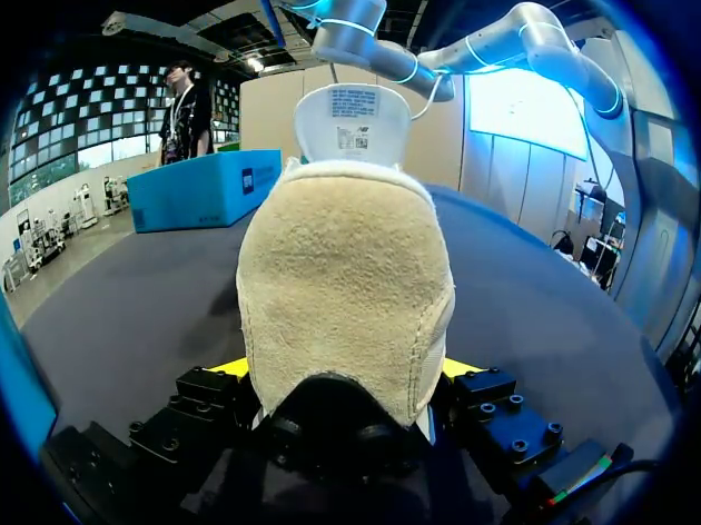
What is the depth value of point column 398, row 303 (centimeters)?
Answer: 6.4 centimeters
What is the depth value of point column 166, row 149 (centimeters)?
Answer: 248.1 centimeters
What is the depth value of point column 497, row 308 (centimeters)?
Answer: 19.2 centimeters
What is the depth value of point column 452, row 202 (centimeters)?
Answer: 61.9 centimeters
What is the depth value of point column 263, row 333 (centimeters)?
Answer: 6.7 centimeters
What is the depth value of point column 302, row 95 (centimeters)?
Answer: 198.5 centimeters
